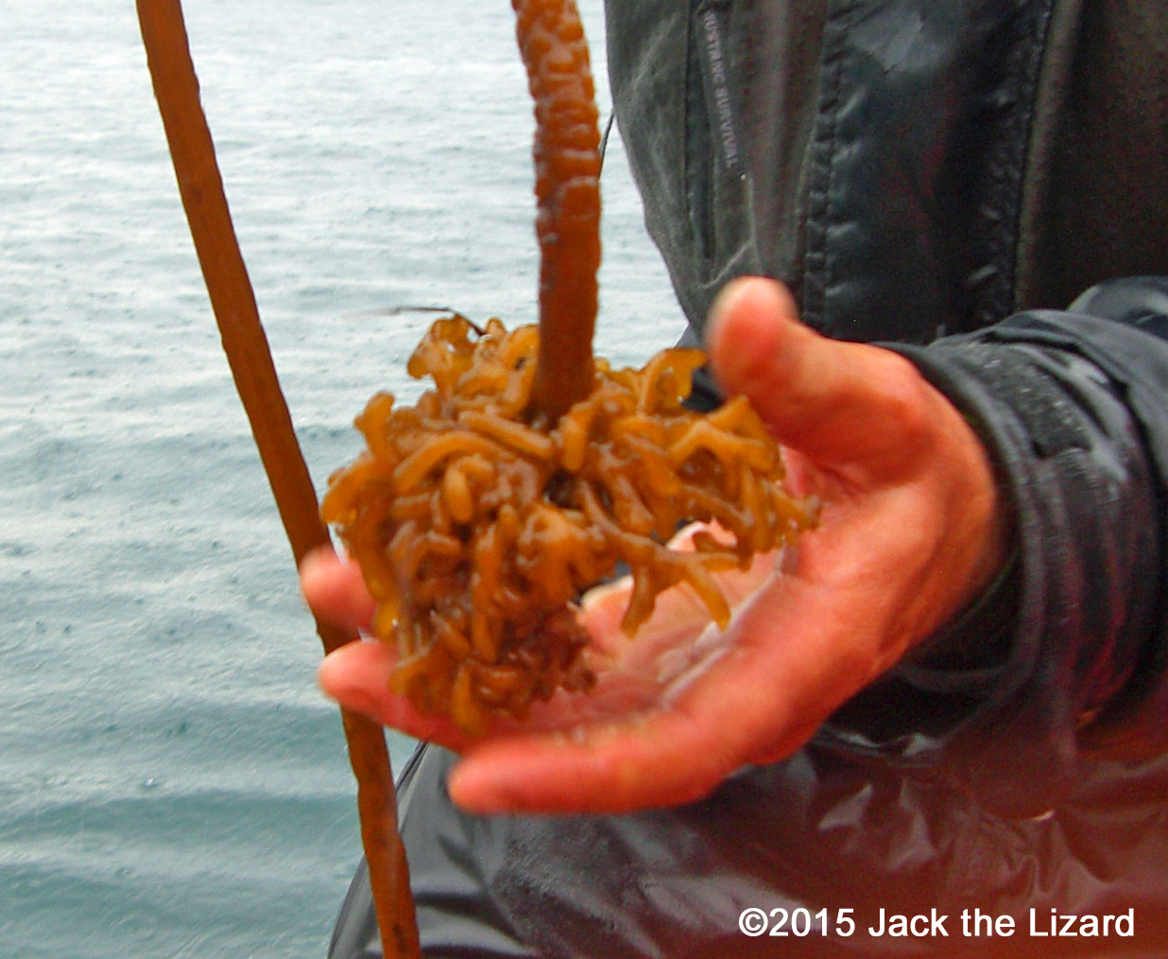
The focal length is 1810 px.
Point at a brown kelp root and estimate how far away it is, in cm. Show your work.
Location: (541, 513)
Endpoints: (366, 572), (768, 439)
Size in the image = √((768 - 366)² + (572 - 439)²) = 423 px
Physical size ≈ 10.5 cm
Distance = focal length × physical size / size in the image = 1810 × 10.5 / 423 = 44.9 cm
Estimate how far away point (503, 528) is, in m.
0.435
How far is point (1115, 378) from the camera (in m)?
0.528
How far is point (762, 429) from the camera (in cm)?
45.8
